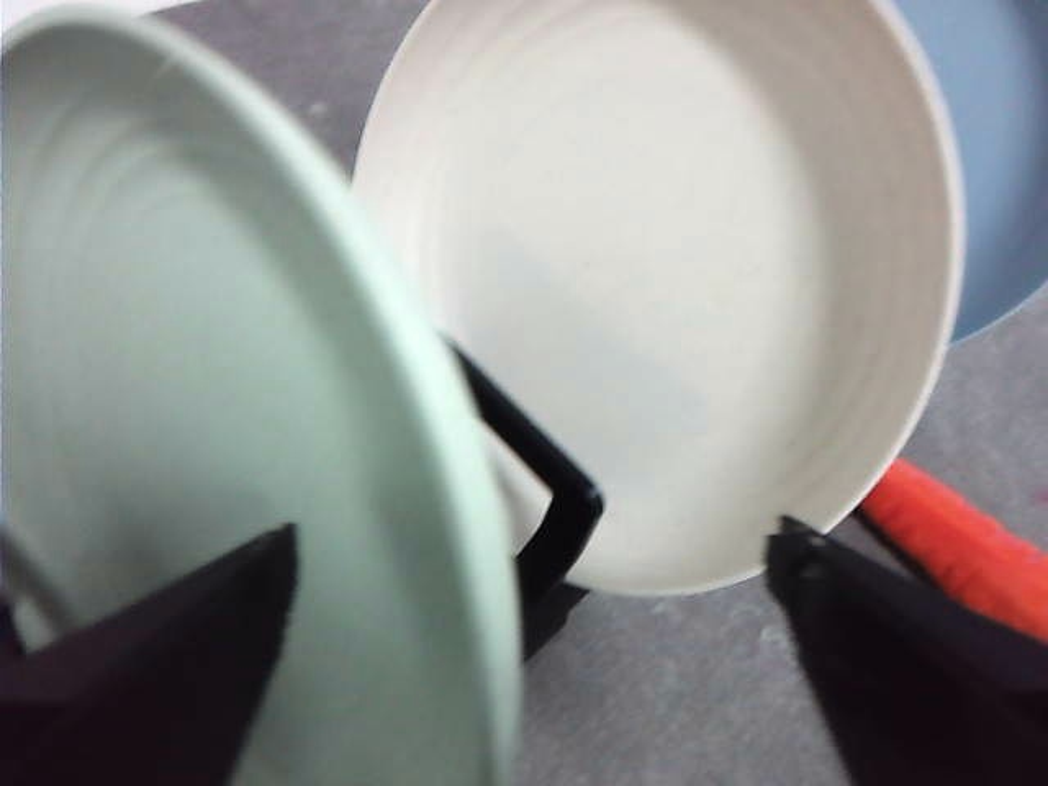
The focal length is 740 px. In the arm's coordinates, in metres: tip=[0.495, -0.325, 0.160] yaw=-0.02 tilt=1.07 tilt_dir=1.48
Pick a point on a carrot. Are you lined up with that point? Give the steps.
Carrot: at (988, 569)
Where the gripper would land, going straight down: (533, 553)
Error right in the picture ≈ 0.186 m
Error up in the picture ≈ 0.068 m (measured in the arm's xy plane; from this camera angle, the point appears below the landing spot)
Picture right, in the arm's axes = (cos(yaw), sin(yaw)) = (cos(-0.02), sin(-0.02)) = (1.000, -0.020)
Picture up, in the arm's axes = (-sin(yaw), cos(yaw)) = (0.020, 1.000)
Move = error right × picture right + error up × picture up = 0.186 × (1.000, -0.020) + 0.068 × (0.020, 1.000) = (0.187, 0.064) m
New position = tip + move = (0.495, -0.325) + (0.187, 0.064) = (0.682, -0.261) m
Length of the move = √(0.187² + 0.064²) = 0.198 m
Lined up (within 0.02 m)? 0.198 ≥ 0.02, so no
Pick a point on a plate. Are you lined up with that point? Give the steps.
Plate: at (226, 369)
Where the gripper would land, going straight down: (533, 553)
Error right in the picture ≈ -0.067 m
Error up in the picture ≈ 0.045 m
Picture right, in the arm's axes = (cos(yaw), sin(yaw)) = (cos(-0.02), sin(-0.02)) = (1.000, -0.020)
Picture up, in the arm's axes = (-sin(yaw), cos(yaw)) = (0.020, 1.000)
Move = error right × picture right + error up × picture up = -0.067 × (1.000, -0.020) + 0.045 × (0.020, 1.000) = (-0.066, 0.046) m
New position = tip + move = (0.495, -0.325) + (-0.066, 0.046) = (0.429, -0.279) m
Length of the move = √((-0.066)² + 0.046²) = 0.080 m
Lined up (within 0.02 m)? 0.080 ≥ 0.02, so no
